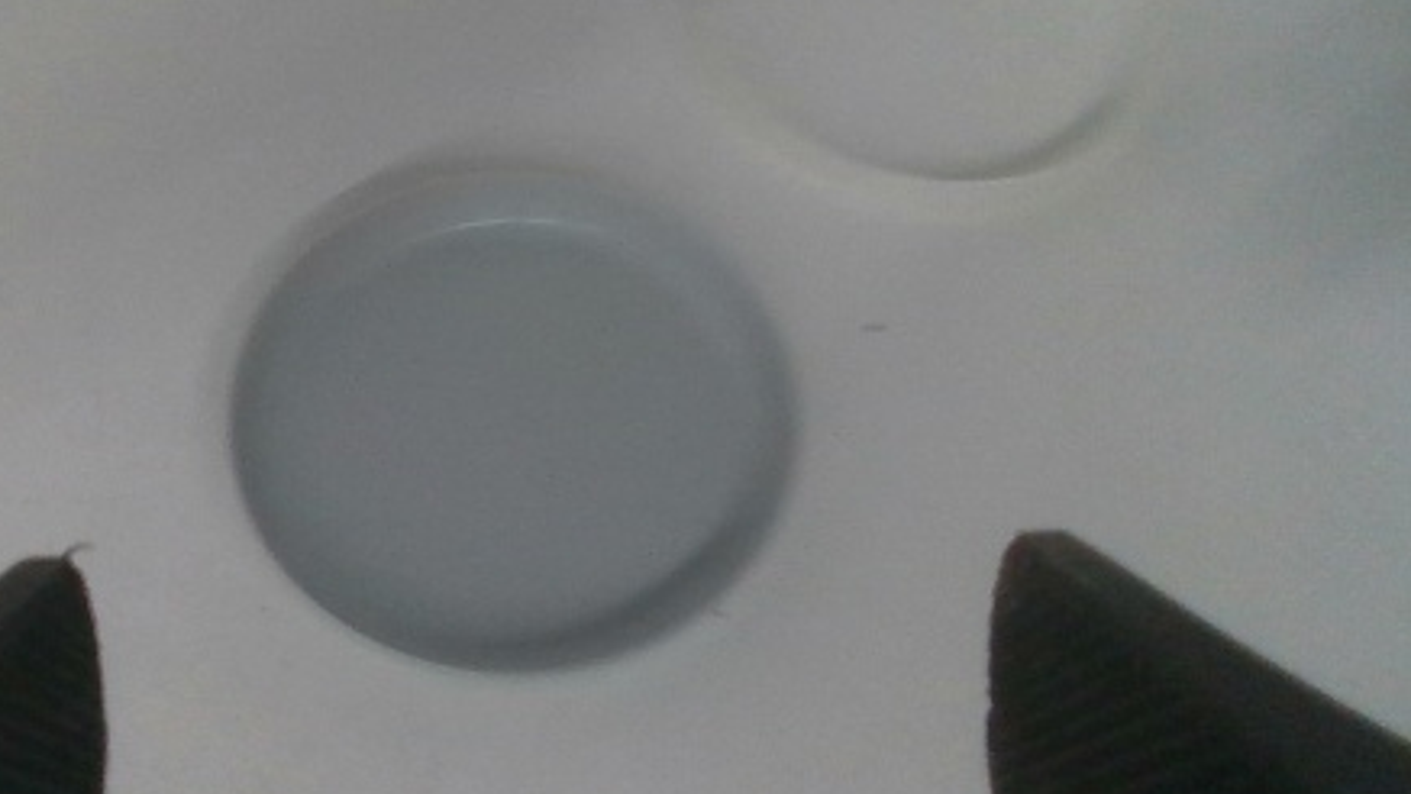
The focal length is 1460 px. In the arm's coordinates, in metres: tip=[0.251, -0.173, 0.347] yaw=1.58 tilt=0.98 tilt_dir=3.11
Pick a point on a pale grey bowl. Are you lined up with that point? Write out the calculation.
Pale grey bowl: at (511, 411)
Spot straight below the gripper: below the image
Error right in the image ~ 0.017 m
Error up in the image ~ 0.203 m
Image right, in the arm's axes = (cos(yaw), sin(yaw)) = (cos(1.58), sin(1.58)) = (-0.009, 1.000)
Image up, in the arm's axes = (-sin(yaw), cos(yaw)) = (-1.000, -0.009)
Move = error right * image right + error up * image up = 0.017 * (-0.009, 1.000) + 0.203 * (-1.000, -0.009) = (-0.203, 0.015) m
Goal = tip + move = (0.251, -0.173) + (-0.203, 0.015) = (0.048, -0.158) m
Length of the move = sqrt((-0.203)**2 + 0.015**2) = 0.204 m
Lined up (within 0.02 m)? 0.204 >= 0.02, so no
